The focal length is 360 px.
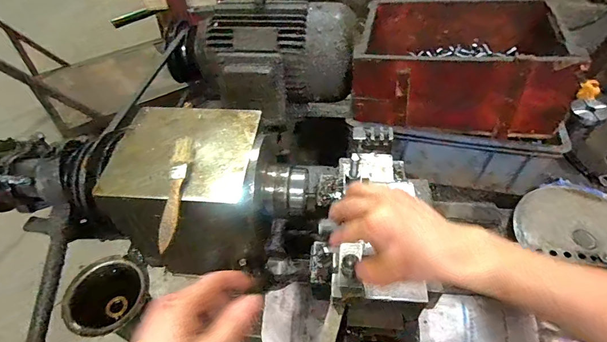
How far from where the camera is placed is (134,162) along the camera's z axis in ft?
1.456

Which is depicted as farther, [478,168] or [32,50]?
[32,50]

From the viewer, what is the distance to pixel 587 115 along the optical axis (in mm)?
745

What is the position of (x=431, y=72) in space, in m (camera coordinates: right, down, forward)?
(0.219, -0.168, 0.612)

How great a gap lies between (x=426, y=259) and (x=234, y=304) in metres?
0.159

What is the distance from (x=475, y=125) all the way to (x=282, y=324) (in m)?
0.491

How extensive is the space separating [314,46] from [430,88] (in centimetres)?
22.6

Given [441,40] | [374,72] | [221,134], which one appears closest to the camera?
[221,134]

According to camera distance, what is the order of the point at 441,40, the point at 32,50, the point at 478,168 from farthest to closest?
1. the point at 32,50
2. the point at 441,40
3. the point at 478,168

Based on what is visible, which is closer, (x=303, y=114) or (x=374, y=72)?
(x=374, y=72)

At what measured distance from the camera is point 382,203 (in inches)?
12.14

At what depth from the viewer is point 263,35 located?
68.1cm

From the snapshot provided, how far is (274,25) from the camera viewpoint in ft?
2.227

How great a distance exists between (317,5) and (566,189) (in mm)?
540

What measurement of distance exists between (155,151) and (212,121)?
82mm

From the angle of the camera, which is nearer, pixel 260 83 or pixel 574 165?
pixel 260 83

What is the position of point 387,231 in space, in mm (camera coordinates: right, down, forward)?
(71, 51, 297)

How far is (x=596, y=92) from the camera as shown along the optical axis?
84.0 centimetres

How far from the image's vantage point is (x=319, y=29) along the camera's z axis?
2.212ft

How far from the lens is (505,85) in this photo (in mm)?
576

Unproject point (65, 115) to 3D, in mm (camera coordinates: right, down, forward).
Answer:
(-1148, -267, 1750)

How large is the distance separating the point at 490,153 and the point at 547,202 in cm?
15.3

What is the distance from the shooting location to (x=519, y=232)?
531 millimetres
